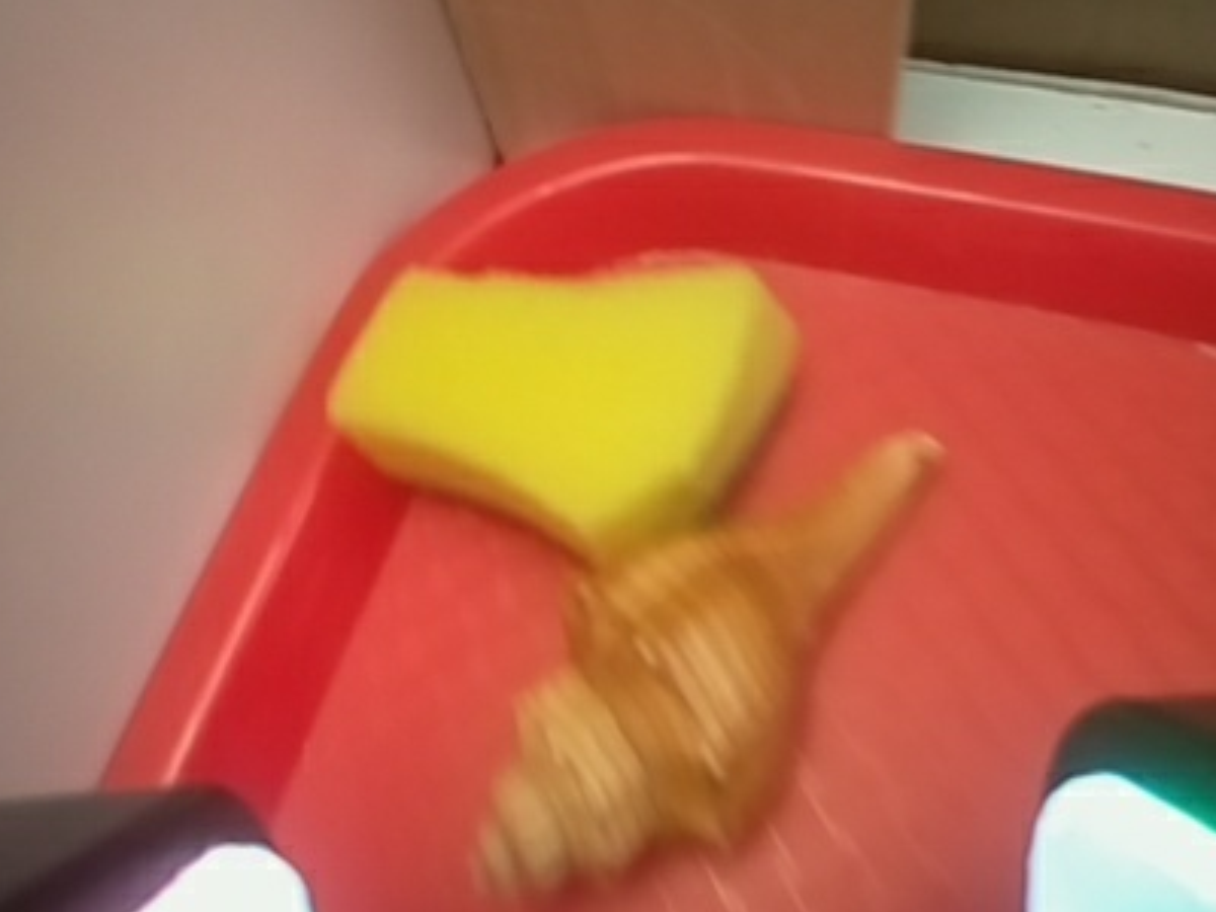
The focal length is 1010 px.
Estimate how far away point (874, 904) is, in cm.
13.0
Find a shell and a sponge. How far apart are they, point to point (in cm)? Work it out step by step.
Shell: at (658, 737), depth ≈ 11.7 cm
Sponge: at (591, 405), depth ≈ 13.4 cm
Gap across the image ≈ 4.1 cm
Depth gap = 13.4 - 11.7 = 1.7 cm
Straight-line distance = √(gap across the image² + depth gap²) = √(4.1² + 1.7²) = 4.4 cm
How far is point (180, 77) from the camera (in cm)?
12.5
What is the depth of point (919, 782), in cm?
13.6
